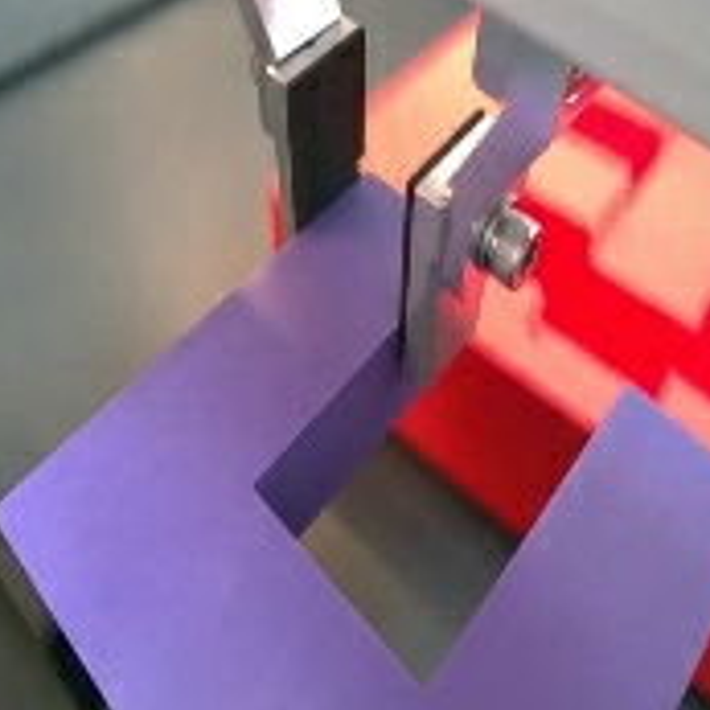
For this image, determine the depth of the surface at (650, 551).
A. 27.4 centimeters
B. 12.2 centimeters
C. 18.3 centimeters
B

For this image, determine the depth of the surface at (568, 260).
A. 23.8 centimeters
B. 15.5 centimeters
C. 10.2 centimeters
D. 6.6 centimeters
A

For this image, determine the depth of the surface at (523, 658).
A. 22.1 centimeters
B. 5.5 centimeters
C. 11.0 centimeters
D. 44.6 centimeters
C

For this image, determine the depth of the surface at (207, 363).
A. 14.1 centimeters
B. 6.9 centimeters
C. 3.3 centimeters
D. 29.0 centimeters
A

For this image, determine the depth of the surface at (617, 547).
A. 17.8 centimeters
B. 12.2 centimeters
B

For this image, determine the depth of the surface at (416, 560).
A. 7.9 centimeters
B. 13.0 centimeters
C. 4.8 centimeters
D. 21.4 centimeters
D

